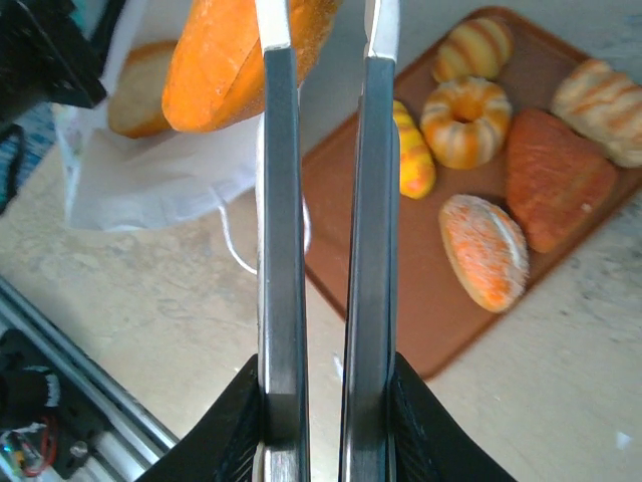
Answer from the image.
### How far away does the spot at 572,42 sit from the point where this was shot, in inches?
17.2 inches

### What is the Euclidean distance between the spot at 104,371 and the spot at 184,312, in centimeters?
11.8 centimeters

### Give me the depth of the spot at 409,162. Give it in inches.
15.7 inches

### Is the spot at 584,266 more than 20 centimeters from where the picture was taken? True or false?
True

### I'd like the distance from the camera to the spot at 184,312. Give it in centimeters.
44.9 centimeters

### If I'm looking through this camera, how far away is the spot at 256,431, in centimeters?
7.5 centimeters

